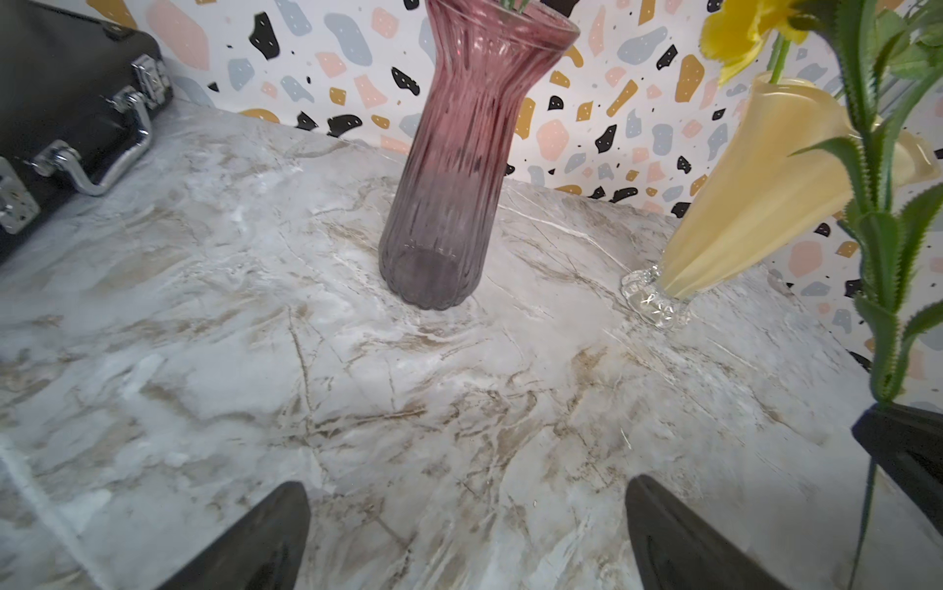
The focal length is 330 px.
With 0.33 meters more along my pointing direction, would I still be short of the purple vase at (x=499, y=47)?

No

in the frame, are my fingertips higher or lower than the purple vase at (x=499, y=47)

In the frame, the fingertips appear lower than the purple vase at (x=499, y=47).

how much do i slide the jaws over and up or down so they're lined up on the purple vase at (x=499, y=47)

I'd say 0.018 meters to the right and 0.125 meters up.

